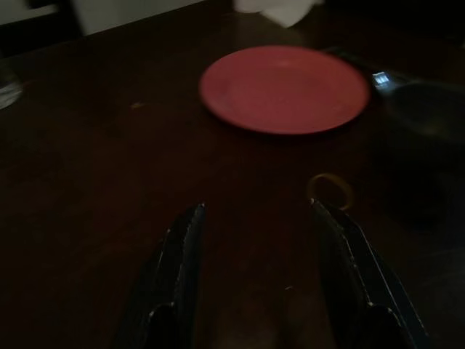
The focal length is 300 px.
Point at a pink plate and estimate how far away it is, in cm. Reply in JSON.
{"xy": [285, 87], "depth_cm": 39.2}
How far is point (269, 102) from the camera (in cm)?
36.6
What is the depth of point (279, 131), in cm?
31.6
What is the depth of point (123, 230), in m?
0.244
